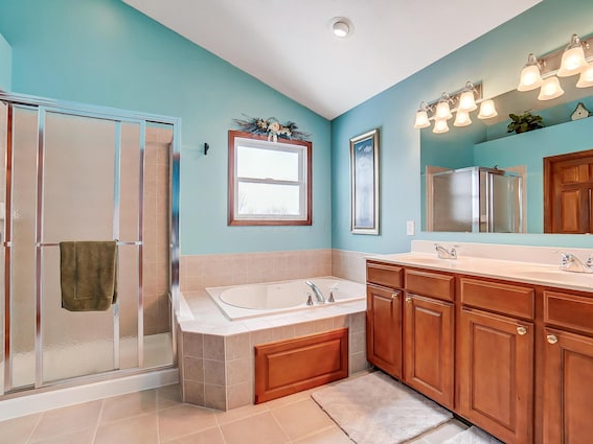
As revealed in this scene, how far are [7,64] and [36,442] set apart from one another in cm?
268

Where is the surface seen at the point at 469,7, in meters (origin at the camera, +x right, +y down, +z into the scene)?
(1.12, -1.39, 1.84)

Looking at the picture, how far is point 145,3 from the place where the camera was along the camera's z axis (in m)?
2.62

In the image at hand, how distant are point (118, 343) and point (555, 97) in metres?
3.26

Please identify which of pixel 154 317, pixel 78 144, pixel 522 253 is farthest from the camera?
pixel 154 317

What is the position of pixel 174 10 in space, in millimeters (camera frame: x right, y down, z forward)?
(-1072, -1861, 2603)

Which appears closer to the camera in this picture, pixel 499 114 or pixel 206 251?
pixel 499 114

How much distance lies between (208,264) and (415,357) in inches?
82.1

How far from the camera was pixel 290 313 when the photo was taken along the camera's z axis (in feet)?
7.30

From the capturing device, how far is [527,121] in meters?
1.85

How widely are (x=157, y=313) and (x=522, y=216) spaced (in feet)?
10.0

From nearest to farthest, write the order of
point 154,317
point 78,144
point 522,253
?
point 522,253
point 78,144
point 154,317

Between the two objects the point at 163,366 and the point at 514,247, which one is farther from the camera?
the point at 163,366

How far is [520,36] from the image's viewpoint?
1.83 metres

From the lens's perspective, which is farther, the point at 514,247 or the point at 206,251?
the point at 206,251

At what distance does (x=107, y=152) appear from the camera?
2131mm

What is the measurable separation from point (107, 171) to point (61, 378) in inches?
55.7

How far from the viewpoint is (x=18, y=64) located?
2.43 m

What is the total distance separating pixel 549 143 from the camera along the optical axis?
173 cm

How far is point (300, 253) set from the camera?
3465 mm

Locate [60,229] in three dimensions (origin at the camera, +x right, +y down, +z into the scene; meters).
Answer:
(-1.57, 0.05, 2.00)

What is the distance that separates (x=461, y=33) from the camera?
204 cm

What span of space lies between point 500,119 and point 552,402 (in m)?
1.73
